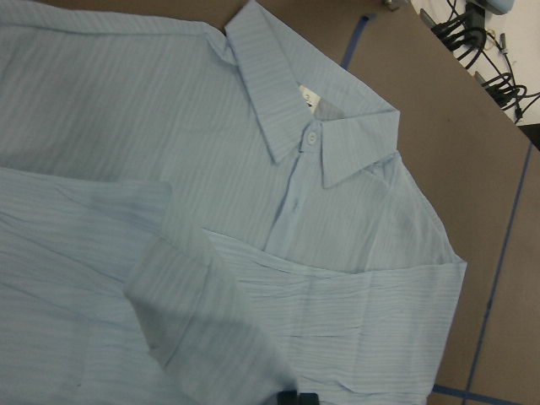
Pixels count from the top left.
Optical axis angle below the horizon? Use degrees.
About 56 deg

